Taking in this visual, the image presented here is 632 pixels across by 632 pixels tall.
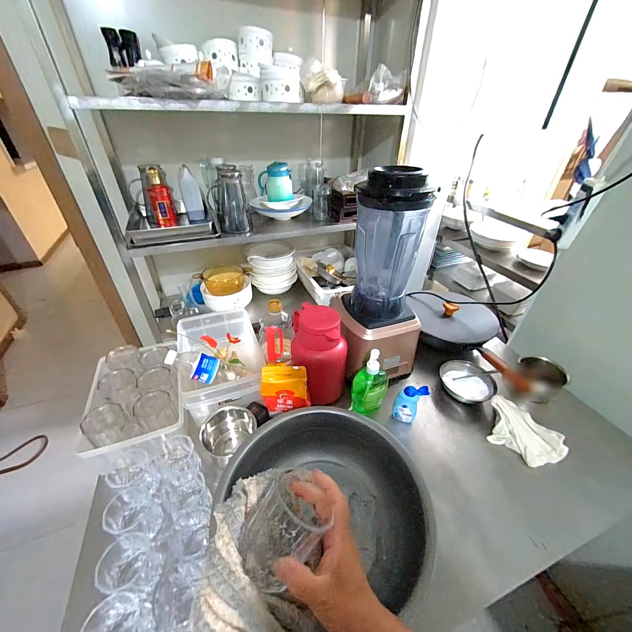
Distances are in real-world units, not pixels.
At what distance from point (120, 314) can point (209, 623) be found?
5.523ft

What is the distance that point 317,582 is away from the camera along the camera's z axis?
0.824ft

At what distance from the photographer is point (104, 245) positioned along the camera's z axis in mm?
1389

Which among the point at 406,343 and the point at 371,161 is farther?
the point at 371,161

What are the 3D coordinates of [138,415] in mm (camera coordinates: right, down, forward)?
(-373, 208, 590)

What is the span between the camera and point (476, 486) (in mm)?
606

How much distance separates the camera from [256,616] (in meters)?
0.246

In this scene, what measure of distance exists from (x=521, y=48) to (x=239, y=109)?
4.746 feet

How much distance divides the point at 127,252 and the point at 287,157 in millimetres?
934

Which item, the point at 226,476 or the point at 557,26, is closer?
the point at 226,476

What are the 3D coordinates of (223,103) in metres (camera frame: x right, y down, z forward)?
(-0.300, -0.691, 0.912)

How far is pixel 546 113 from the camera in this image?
128.0 centimetres

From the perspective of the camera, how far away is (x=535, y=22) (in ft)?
4.348

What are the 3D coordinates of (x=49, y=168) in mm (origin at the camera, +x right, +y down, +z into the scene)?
(-1109, -614, 1168)

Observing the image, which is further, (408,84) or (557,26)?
(557,26)

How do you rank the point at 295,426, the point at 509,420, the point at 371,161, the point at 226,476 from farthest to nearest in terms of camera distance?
the point at 371,161
the point at 509,420
the point at 295,426
the point at 226,476

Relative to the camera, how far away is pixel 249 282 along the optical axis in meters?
1.524

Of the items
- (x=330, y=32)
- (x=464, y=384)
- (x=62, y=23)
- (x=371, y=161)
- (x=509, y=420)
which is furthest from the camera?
(x=371, y=161)

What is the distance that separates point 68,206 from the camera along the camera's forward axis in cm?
125.8

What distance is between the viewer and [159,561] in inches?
18.29

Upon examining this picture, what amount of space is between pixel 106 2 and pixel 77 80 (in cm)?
27.9

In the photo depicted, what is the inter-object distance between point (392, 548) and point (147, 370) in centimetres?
62.4

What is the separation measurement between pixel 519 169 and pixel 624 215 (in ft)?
3.266
